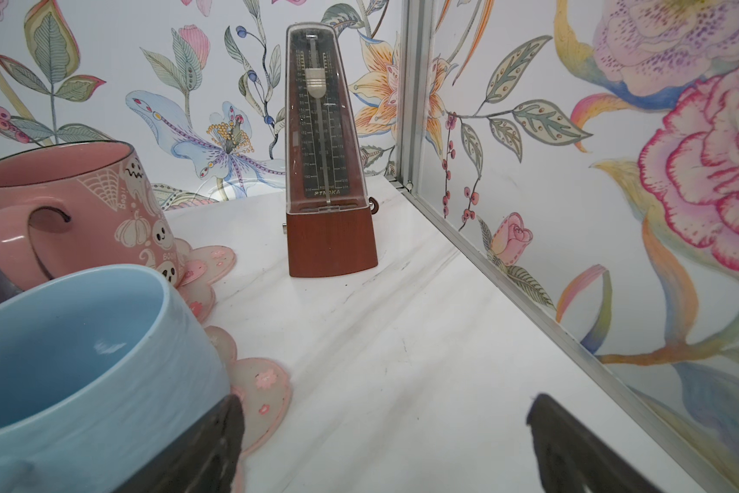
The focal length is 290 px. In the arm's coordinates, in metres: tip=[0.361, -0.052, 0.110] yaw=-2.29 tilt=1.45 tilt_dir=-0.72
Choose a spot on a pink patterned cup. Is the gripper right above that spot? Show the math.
Pink patterned cup: at (78, 206)
Spot straight below the gripper: below the picture
Error right in the picture: about -0.201 m
Error up in the picture: about 0.125 m
Picture right, in the arm's axes = (cos(yaw), sin(yaw)) = (cos(-2.29), sin(-2.29)) = (-0.659, -0.752)
Picture up, in the arm's axes = (-sin(yaw), cos(yaw)) = (0.752, -0.659)
Move = error right * picture right + error up * picture up = -0.201 * (-0.659, -0.752) + 0.125 * (0.752, -0.659) = (0.226, 0.069) m
Goal = tip + move = (0.361, -0.052) + (0.226, 0.069) = (0.587, 0.017) m
Length of the move = sqrt(0.226^2 + 0.069^2) = 0.236 m
Lined up (within 0.02 m)? 0.236 >= 0.02, so no
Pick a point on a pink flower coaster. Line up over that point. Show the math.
Pink flower coaster: at (263, 394)
Spot straight below the gripper: below the picture
Error right in the picture: about -0.079 m
Error up in the picture: about 0.063 m
Picture right, in the arm's axes = (cos(yaw), sin(yaw)) = (cos(-2.29), sin(-2.29)) = (-0.659, -0.752)
Picture up, in the arm's axes = (-sin(yaw), cos(yaw)) = (0.752, -0.659)
Move = error right * picture right + error up * picture up = -0.079 * (-0.659, -0.752) + 0.063 * (0.752, -0.659) = (0.099, 0.018) m
Goal = tip + move = (0.361, -0.052) + (0.099, 0.018) = (0.460, -0.034) m
Length of the move = sqrt(0.099^2 + 0.018^2) = 0.101 m
Lined up before the move (within 0.02 m)? 0.101 >= 0.02, so no
